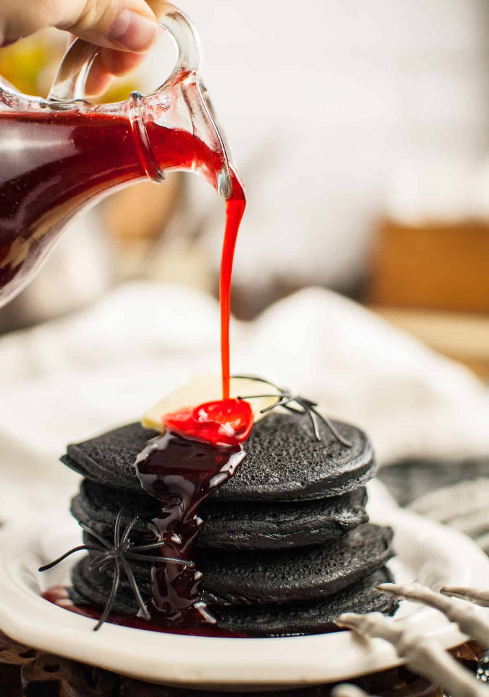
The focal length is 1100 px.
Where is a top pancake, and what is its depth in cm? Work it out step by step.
Location: (262, 465)
Edge pixels: (64, 457), (373, 463)
Size in pixels = sqrt((373 - 64)^2 + (463 - 457)^2) = 309 px
True size: about 9.9 cm
Depth = focal length * true size / size in pixels = 1100 * 9.9 / 309 = 35.2 cm
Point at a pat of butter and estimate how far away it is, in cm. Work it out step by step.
Location: (209, 394)
Edge pixels: (143, 414), (274, 388)
Size in pixels = sqrt((274 - 143)^2 + (414 - 388)^2) = 134 px
True size: about 4.6 cm
Depth = focal length * true size / size in pixels = 1100 * 4.6 / 134 = 37.8 cm
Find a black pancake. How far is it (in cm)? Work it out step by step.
Location: (272, 614)
Edge pixels: (71, 597), (395, 608)
Size in pixels = sqrt((395 - 71)^2 + (608 - 597)^2) = 324 px
True size: about 9.9 cm
Depth = focal length * true size / size in pixels = 1100 * 9.9 / 324 = 33.6 cm
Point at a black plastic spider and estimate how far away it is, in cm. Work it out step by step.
Location: (118, 560)
Edge pixels: (40, 567), (192, 567)
Size in pixels = 192 - 40 = 152 px
True size: about 4.6 cm
Depth = focal length * true size / size in pixels = 1100 * 4.6 / 152 = 33.3 cm
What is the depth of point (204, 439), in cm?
34.8
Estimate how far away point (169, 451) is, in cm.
34.6
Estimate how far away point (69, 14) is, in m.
0.338
